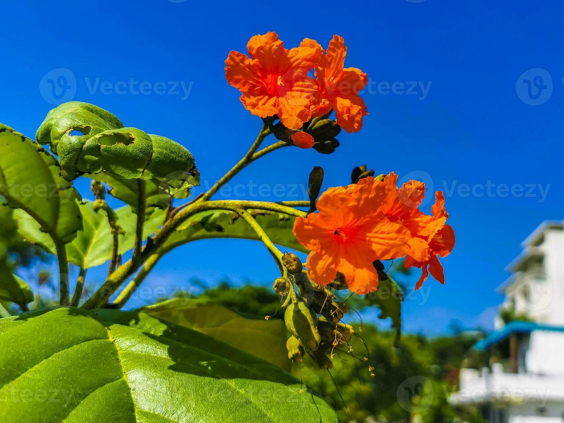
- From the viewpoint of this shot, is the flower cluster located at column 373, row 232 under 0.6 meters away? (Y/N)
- Y
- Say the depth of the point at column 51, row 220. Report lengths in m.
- That's 0.467 meters.
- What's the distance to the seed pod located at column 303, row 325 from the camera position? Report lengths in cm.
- Close to 36.0 centimeters.
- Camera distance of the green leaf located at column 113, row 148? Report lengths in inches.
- Estimated at 14.1 inches.
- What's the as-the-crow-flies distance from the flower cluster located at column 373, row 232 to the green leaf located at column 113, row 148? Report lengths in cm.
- They're about 12.8 centimeters apart.
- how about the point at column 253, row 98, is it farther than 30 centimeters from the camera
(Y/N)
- Y
